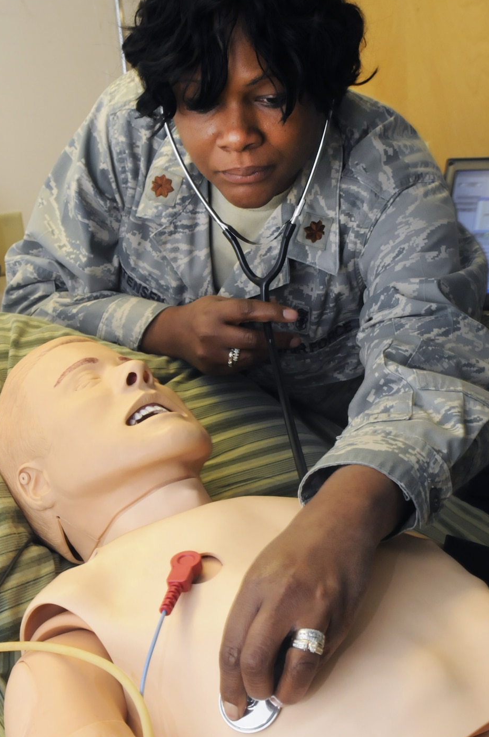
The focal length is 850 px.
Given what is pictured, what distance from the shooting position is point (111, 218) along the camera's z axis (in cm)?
145

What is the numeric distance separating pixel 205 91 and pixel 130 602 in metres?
0.60

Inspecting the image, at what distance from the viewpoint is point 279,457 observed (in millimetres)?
1329

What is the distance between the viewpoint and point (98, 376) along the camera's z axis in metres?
1.07

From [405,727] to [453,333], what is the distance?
53cm

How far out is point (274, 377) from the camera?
1.36 m

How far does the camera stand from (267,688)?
67cm

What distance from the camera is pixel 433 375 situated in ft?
3.27

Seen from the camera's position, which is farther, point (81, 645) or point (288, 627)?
point (81, 645)

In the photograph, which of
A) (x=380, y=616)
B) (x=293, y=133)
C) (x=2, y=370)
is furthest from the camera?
(x=2, y=370)

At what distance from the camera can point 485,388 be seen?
3.56 feet

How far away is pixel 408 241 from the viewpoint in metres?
1.17

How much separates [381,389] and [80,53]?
208 centimetres

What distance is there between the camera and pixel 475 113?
94.2 inches

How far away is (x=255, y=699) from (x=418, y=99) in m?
2.16

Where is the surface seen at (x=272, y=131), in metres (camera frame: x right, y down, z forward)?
(0.04, -0.30, 1.08)

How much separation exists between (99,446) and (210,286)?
506mm

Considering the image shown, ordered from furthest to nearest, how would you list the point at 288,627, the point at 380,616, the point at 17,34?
the point at 17,34, the point at 380,616, the point at 288,627

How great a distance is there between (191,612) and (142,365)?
1.20 feet

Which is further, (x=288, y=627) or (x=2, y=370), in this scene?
(x=2, y=370)

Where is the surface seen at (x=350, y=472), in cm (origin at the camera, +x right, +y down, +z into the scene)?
(10, 10, 83)

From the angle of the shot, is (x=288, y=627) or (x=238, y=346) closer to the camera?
(x=288, y=627)

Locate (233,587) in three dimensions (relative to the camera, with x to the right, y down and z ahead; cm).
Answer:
(-1, 21, 81)
